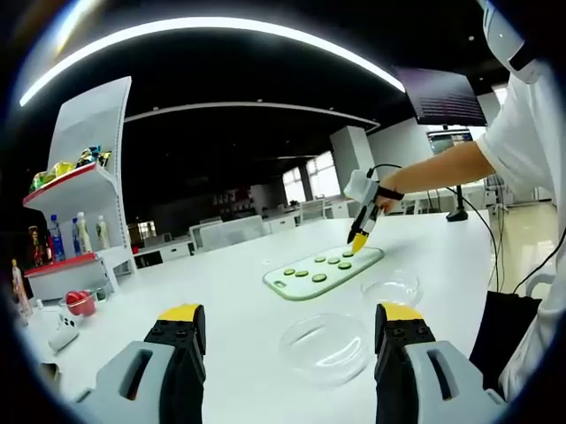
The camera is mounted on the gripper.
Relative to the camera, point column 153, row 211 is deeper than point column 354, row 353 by 326.6 cm.
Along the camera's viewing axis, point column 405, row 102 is 322.2 cm out.
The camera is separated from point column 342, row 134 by 439.2 cm.
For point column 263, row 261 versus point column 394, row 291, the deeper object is point column 263, row 261.
